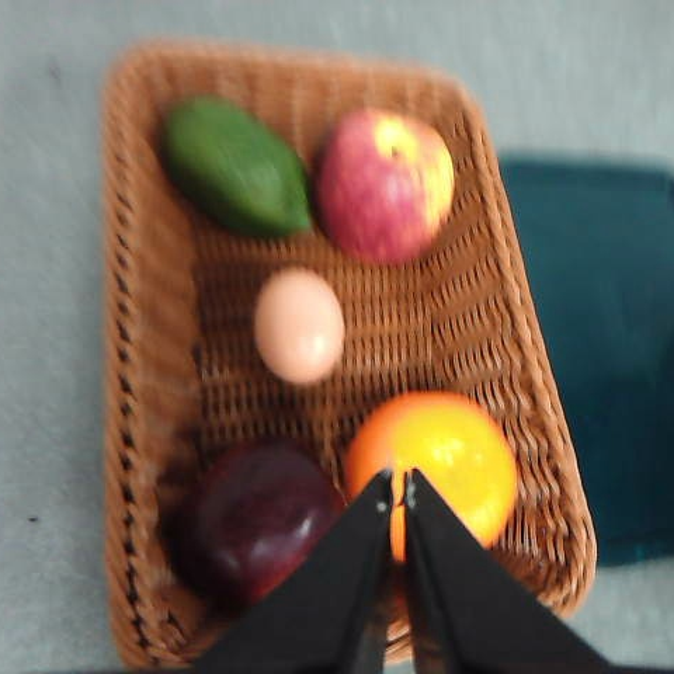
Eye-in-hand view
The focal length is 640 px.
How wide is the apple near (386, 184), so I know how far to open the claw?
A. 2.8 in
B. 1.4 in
A.
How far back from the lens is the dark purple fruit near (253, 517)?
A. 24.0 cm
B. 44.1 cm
A.
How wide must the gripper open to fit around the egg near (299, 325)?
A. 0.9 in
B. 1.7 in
B.
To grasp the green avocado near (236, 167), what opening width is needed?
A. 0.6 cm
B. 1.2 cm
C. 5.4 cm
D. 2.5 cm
C.
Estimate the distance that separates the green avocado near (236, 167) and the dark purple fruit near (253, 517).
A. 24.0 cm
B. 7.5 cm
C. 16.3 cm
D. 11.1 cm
C.
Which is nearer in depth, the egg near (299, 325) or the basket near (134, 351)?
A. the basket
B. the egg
A.
